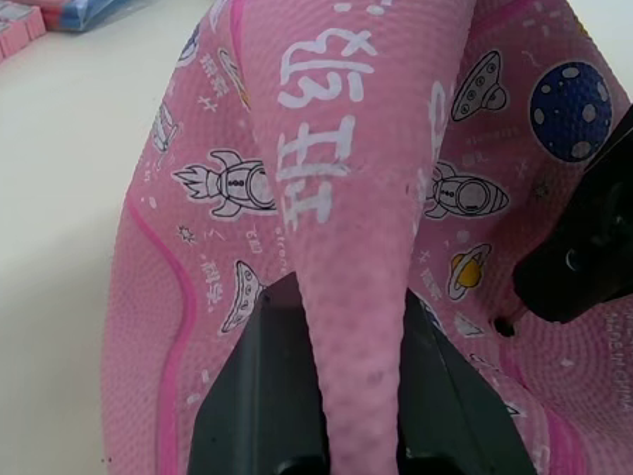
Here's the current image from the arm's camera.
How far away from the viewer does the pink cloth at column 288, row 175 sit? [centimetres] Return JSON.

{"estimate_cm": 7.0}

What's the camera depth reading for the spot at pixel column 54, row 47? [centimetres] Return JSON.

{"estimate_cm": 39.1}

How far does the camera sit from the spot at pixel column 591, row 338? [centimetres] Return JSON.

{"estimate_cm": 14.2}

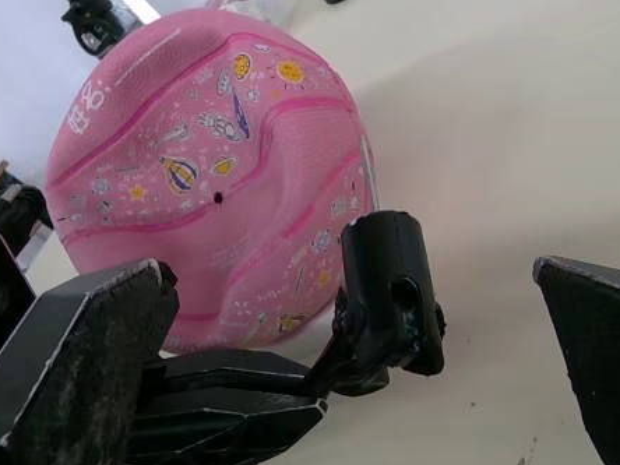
How far away from the viewer does the fitting at column 390, row 293 sit? [centimetres] Return JSON.

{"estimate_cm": 10.1}

What's the camera depth reading for the spot at pixel column 351, row 154? [centimetres] Return JSON.

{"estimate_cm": 23.6}

How far does the camera sit from the spot at pixel column 129, row 353? [centimetres] Return JSON.

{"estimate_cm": 8.1}

